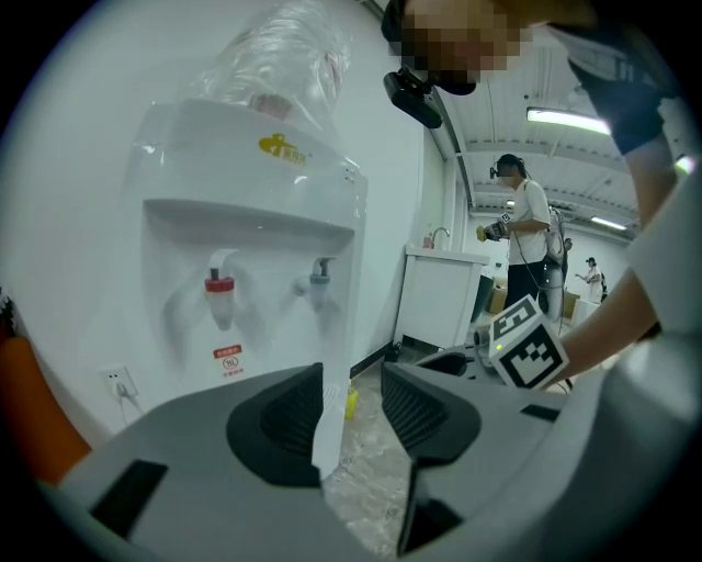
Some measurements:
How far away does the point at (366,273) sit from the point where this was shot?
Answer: 79 cm
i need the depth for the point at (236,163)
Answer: 11 cm
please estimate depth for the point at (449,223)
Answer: 234 cm
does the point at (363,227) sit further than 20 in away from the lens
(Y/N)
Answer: N
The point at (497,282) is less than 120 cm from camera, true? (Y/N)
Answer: N
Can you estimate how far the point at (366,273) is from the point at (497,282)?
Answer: 331 cm
